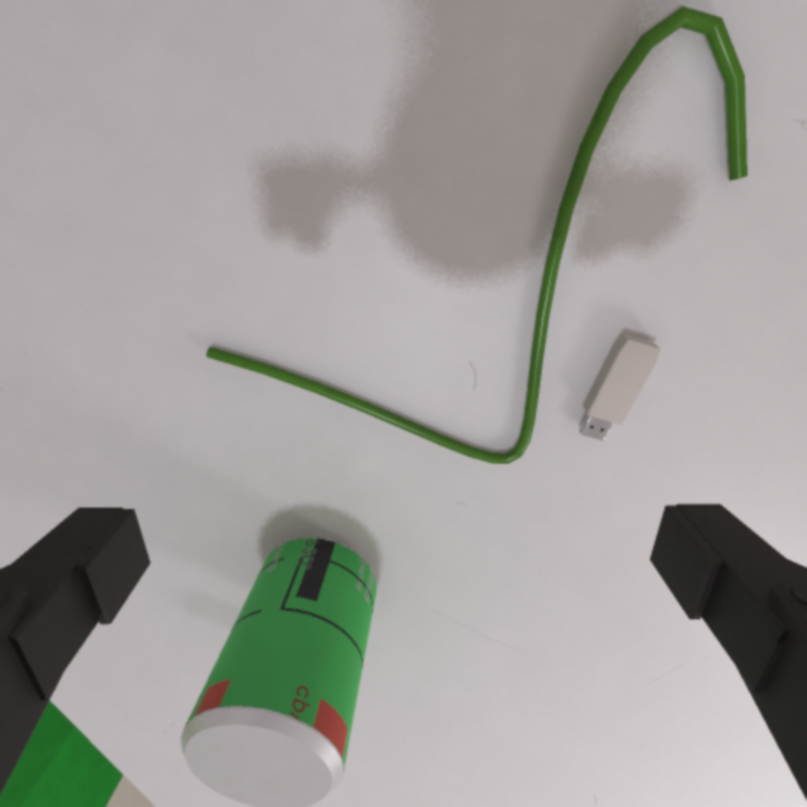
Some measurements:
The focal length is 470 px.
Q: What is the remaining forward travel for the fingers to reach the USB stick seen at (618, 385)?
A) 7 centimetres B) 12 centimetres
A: B
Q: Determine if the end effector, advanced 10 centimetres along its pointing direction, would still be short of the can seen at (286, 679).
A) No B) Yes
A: A
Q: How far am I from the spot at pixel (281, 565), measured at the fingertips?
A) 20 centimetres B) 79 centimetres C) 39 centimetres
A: A
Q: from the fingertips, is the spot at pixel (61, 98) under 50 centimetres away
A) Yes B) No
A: A
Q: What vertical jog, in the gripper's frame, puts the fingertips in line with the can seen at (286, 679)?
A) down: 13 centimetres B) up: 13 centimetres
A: A
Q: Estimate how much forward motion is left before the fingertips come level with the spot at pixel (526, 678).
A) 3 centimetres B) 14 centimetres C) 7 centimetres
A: B
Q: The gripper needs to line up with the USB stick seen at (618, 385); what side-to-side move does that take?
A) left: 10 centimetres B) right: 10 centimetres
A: B
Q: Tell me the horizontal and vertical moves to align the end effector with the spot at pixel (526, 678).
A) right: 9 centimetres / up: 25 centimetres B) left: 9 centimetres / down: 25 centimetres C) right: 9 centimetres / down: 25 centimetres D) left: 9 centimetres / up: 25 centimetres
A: C
